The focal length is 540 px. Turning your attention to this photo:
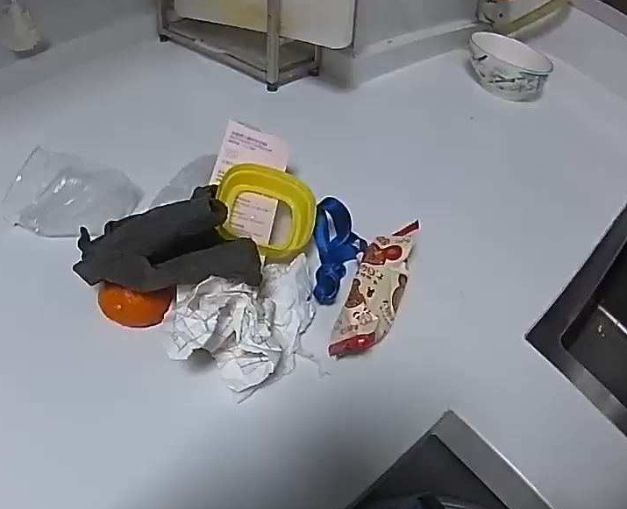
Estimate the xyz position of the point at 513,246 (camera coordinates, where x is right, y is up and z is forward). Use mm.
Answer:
(179, 12, 458)

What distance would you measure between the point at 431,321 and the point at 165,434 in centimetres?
20.4

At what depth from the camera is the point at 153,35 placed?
68.3 centimetres

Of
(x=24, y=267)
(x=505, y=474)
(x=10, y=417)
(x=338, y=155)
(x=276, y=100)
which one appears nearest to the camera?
(x=10, y=417)

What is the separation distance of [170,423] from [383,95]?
1.526 ft

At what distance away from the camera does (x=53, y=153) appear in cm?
42.0

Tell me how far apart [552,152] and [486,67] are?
14.1 centimetres

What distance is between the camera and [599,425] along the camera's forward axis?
0.340 metres

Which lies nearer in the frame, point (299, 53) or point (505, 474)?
point (505, 474)

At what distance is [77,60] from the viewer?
0.614 metres

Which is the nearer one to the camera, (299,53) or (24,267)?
(24,267)

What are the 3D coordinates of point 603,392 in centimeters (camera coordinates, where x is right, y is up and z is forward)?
(22.9, -9.1, 36.2)

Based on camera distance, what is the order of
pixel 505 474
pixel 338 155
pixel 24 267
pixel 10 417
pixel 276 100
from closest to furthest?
1. pixel 10 417
2. pixel 505 474
3. pixel 24 267
4. pixel 338 155
5. pixel 276 100

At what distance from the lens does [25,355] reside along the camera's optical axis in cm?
31.6

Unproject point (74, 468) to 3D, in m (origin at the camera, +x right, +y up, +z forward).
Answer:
(-0.135, -0.122, 0.268)

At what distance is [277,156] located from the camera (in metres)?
0.429

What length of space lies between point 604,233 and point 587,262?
2.64 inches

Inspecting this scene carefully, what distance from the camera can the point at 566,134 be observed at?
637mm

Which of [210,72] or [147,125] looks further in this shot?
[210,72]

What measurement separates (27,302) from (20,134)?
0.250m

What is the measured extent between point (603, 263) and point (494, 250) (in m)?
0.127

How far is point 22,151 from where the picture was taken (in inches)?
19.02

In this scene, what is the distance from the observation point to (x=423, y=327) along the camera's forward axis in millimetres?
379
